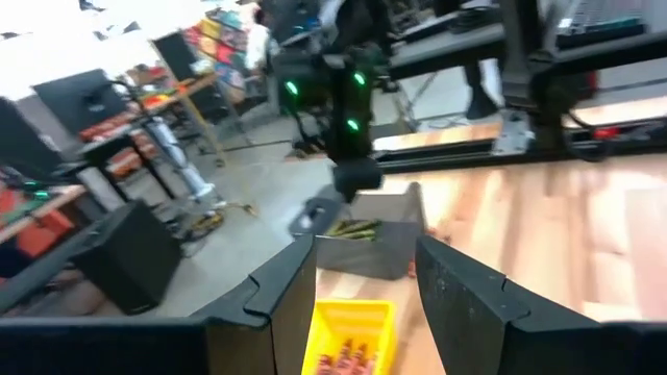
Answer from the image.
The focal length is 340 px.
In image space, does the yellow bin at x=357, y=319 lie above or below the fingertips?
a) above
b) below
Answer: b)
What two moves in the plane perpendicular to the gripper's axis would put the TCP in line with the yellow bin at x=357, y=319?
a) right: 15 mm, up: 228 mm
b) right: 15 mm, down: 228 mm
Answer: b)
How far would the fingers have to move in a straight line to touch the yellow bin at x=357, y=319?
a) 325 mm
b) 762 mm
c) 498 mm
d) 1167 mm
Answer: a)
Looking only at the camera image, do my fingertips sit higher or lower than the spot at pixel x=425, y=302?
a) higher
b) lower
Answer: a)
